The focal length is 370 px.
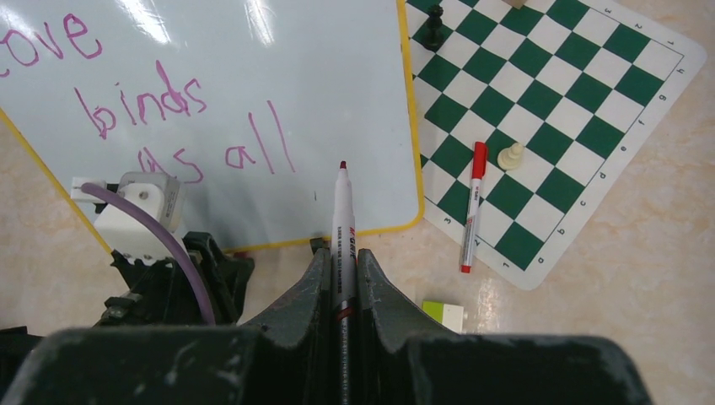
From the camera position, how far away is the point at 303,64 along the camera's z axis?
0.939 ft

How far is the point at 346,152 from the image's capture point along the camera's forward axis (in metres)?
0.327

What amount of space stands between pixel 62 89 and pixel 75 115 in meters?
0.022

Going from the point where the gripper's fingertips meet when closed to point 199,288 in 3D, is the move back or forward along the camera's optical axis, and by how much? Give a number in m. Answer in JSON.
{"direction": "forward", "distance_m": 0.111}

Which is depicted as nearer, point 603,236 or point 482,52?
point 603,236

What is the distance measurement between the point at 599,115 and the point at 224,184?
15.77 inches

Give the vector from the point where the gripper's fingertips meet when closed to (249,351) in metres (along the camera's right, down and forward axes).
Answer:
(-0.005, -0.008, -0.117)

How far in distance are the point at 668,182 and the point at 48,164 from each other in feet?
1.985

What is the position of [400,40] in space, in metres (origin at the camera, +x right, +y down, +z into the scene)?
(0.032, -0.125, 0.275)

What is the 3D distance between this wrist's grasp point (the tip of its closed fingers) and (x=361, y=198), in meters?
0.207

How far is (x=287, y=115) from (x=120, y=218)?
0.147 metres

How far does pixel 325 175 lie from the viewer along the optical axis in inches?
13.34

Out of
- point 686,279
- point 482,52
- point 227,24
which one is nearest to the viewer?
point 227,24

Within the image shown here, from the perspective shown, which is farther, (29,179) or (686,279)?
(29,179)

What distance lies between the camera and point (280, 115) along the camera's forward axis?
0.307 m

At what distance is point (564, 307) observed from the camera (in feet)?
1.182

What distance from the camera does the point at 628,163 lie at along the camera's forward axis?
0.380 metres

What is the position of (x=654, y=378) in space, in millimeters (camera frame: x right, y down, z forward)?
(278, 162, 338)

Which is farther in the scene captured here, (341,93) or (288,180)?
(288,180)

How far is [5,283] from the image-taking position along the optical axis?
45.3cm

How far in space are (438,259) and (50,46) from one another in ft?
1.257

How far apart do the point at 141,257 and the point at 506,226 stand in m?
0.341

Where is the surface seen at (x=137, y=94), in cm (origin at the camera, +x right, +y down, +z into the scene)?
(-18.1, -9.1, 29.6)

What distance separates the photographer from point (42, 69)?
11.16 inches

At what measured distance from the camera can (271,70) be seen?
288mm

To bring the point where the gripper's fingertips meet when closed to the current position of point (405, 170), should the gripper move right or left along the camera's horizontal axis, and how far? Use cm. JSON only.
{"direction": "right", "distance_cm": 4.8}

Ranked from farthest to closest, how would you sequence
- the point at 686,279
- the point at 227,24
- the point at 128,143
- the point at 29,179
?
the point at 29,179 > the point at 686,279 > the point at 128,143 > the point at 227,24
